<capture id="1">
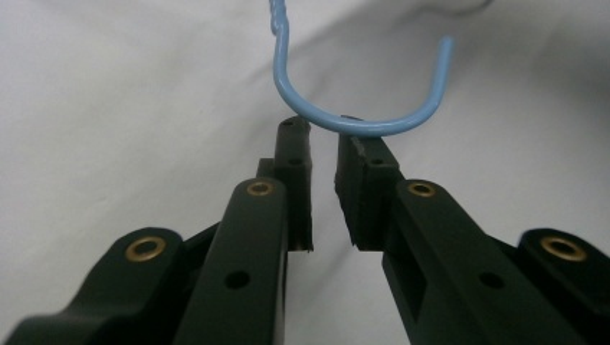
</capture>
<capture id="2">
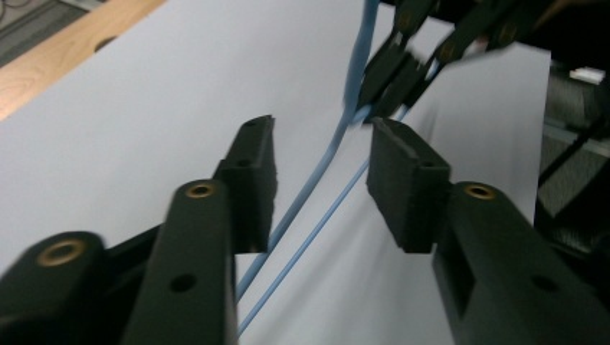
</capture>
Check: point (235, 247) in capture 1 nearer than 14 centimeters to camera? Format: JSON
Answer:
{"answer": true}
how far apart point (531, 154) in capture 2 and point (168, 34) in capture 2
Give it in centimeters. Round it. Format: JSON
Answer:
{"answer_cm": 46}
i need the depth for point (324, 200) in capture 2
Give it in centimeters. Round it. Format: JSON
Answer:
{"answer_cm": 29}
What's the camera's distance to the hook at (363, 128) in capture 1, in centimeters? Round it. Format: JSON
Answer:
{"answer_cm": 10}
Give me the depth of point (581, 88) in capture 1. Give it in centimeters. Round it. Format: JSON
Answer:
{"answer_cm": 22}
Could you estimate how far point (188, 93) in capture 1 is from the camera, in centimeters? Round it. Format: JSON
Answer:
{"answer_cm": 15}
